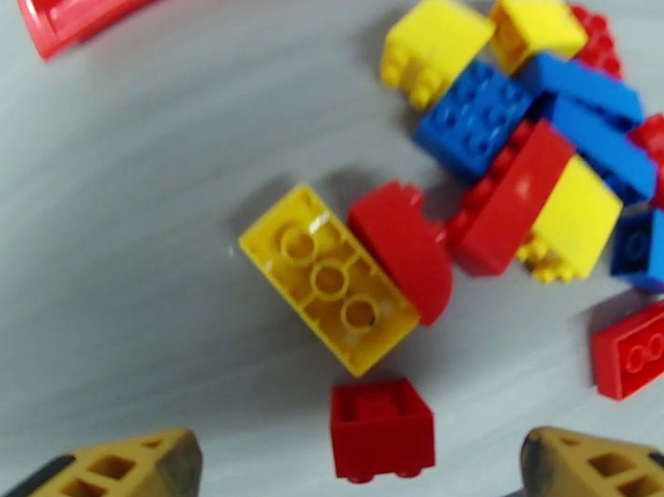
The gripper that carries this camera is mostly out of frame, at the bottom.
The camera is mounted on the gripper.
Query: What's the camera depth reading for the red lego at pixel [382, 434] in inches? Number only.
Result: 4
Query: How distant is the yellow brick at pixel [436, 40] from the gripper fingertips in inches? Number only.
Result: 6
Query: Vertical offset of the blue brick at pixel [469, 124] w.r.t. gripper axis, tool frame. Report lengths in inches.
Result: 3 up
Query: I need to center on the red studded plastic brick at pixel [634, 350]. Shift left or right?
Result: right
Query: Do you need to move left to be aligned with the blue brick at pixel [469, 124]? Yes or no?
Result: no
